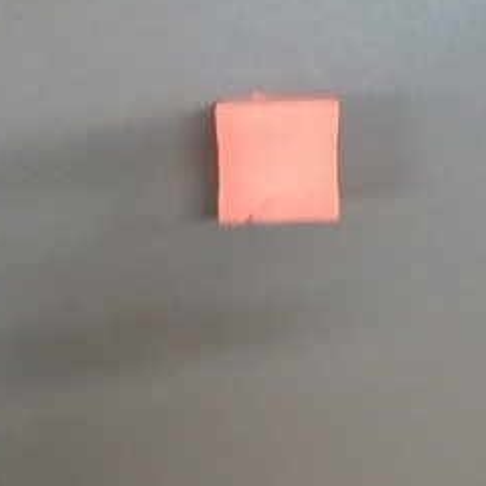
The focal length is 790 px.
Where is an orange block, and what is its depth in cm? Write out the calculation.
Position in the image: (276, 142)
Endpoints: (277, 98), (277, 221)
Apparent span = 221 - 98 = 123 px
Physical span ~ 6.4 cm
Depth = focal length * physical span / apparent span = 790 * 6.4 / 123 = 41.1 cm
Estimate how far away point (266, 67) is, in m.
0.433
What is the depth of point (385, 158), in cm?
44.7
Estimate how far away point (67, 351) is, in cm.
47.7
